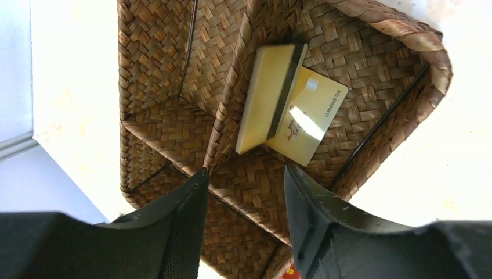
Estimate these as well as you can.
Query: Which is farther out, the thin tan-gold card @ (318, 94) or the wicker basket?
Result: thin tan-gold card
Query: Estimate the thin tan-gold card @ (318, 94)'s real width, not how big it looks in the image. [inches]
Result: 1.5
